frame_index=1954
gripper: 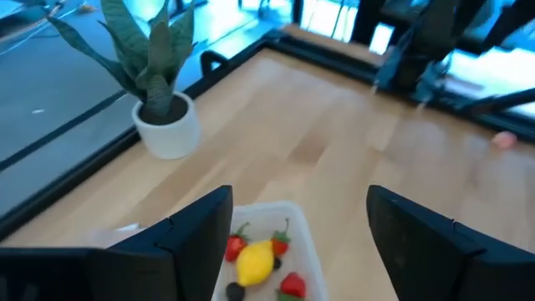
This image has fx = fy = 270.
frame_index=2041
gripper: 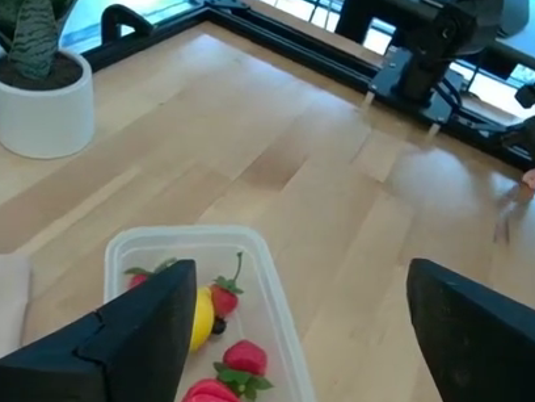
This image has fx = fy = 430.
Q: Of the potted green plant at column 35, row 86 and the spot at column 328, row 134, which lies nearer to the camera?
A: The potted green plant at column 35, row 86.
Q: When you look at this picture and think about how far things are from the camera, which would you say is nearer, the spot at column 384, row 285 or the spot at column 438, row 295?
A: The spot at column 438, row 295.
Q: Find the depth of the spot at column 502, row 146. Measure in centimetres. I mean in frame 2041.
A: 63.2 cm.
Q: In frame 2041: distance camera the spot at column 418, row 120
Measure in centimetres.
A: 66.4 cm.
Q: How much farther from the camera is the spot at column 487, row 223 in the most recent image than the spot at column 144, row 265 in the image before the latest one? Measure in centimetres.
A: 48.3 cm.
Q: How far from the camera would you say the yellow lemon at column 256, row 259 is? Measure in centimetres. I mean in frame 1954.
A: 32.5 cm.
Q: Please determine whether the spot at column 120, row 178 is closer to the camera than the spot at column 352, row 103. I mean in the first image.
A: Yes.
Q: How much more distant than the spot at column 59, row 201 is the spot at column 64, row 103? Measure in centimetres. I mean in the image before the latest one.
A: 141.6 cm.
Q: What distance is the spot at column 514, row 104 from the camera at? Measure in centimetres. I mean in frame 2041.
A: 78.9 cm.
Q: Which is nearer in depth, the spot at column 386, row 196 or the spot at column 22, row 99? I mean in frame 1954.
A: The spot at column 386, row 196.
